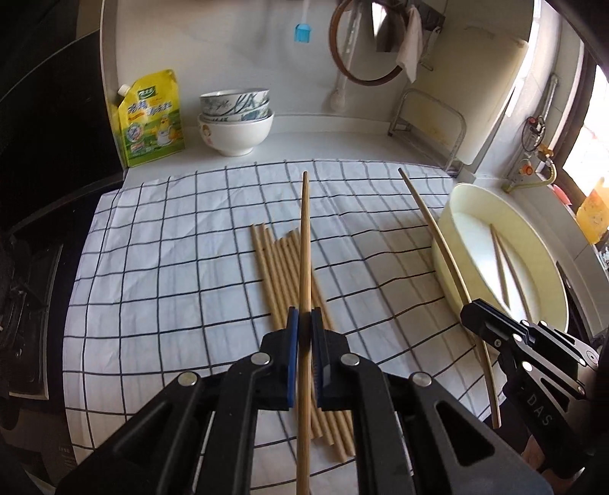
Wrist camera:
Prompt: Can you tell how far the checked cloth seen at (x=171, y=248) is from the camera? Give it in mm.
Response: approximately 241 mm

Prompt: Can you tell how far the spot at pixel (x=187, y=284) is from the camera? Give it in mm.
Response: approximately 217 mm

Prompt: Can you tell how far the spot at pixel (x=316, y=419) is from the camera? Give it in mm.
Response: approximately 155 mm

